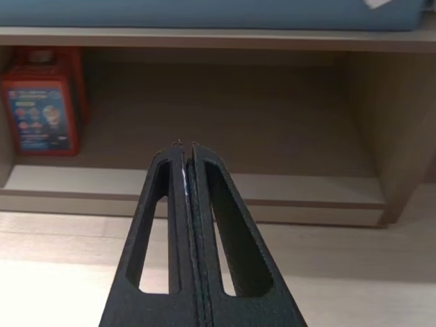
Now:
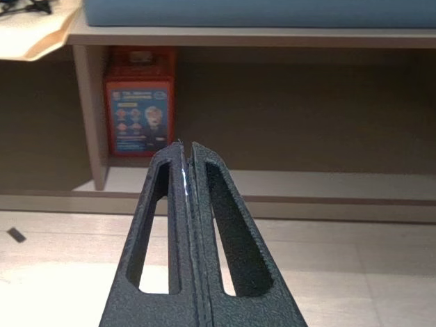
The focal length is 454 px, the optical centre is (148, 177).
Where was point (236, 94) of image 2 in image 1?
[154, 94]
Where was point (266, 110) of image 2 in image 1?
[181, 111]
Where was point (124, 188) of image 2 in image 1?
[27, 186]
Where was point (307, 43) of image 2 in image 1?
[168, 43]
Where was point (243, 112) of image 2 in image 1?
[157, 112]
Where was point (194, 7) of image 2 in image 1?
[54, 7]
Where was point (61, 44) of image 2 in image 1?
out of view
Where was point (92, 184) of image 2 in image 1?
out of view
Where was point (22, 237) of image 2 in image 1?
out of view
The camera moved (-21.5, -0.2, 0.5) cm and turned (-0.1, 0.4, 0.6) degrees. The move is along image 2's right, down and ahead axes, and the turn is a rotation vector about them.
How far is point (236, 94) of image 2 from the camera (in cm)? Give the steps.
In image 1: (154, 94)
Lens distortion: small
With the camera's turn undone = (154, 94) rotated by (0.1, -0.4, -0.6) degrees = (150, 93)
Shift in x = 150 - 236 = -86 px
Pixels from centre = 150 - 148 = 2 px
Depth = (focal length * move right - pixels from centre * move ahead) / shift = (454 * (-21.5) - 2 * 0.5) / (-86) = (-9761 - 1) / (-86) = -9762 / (-86) = 113.5 cm
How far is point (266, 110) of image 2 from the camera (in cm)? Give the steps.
In image 1: (181, 111)
Lens distortion: small
With the camera's turn undone = (181, 111) rotated by (0.1, -0.4, -0.6) degrees = (177, 110)
Shift in x = 177 - 266 = -89 px
Pixels from centre = 177 - 148 = 29 px
Depth = (focal length * move right - pixels from centre * move ahead) / shift = (454 * (-21.5) - 29 * 0.5) / (-89) = (-9761 - 14.5) / (-89) = -9775.5 / (-89) = 109.8 cm
